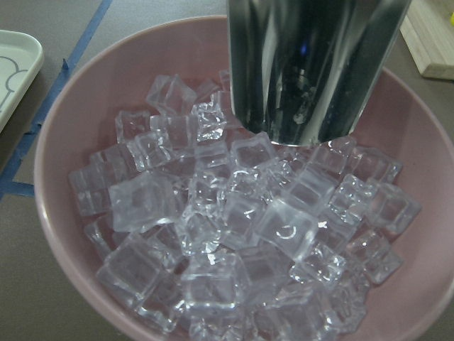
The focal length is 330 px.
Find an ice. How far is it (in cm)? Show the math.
Location: (169, 95)
Edges: (154, 81), (189, 112)
Size in pixels = sqrt((189 - 154)^2 + (112 - 81)^2) = 47 px
Physical size ≈ 2.9 cm
Depth = focal length * physical size / size in pixels = 330 * 2.9 / 47 = 20.4 cm
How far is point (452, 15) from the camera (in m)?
0.399
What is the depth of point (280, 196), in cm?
17.8
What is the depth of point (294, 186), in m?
0.184
